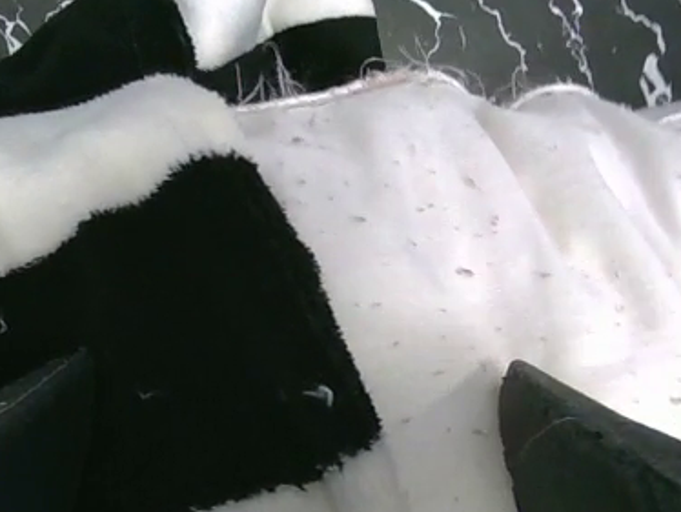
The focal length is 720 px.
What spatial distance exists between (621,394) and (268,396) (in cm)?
7.4

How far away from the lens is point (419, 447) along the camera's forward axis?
0.137 metres

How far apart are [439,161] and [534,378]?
0.047m

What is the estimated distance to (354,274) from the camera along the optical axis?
0.139 meters

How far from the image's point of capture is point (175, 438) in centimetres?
12.7

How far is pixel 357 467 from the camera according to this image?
5.14 inches

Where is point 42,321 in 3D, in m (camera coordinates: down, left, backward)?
(0.012, 0.054, -0.126)

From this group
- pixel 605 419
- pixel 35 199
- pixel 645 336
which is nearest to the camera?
pixel 605 419

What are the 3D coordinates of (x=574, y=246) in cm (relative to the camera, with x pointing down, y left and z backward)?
(-0.2, -4.9, -15.2)

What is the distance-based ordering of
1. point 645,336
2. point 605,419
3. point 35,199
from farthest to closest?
1. point 645,336
2. point 35,199
3. point 605,419

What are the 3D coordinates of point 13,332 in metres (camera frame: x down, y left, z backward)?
(0.014, 0.059, -0.125)

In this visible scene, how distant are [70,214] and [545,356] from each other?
0.097 metres

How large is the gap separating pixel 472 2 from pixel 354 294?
219 mm

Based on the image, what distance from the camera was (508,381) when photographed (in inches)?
5.52

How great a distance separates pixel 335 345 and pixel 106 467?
0.155 feet

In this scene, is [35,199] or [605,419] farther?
[35,199]

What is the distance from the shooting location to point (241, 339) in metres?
0.131

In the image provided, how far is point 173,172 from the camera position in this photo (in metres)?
0.135

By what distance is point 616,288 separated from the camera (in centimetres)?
15.6

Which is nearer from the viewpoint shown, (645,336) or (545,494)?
(545,494)

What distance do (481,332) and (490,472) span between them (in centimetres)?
2.8

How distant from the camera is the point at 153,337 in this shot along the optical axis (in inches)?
5.10

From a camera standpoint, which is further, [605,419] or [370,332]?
[370,332]
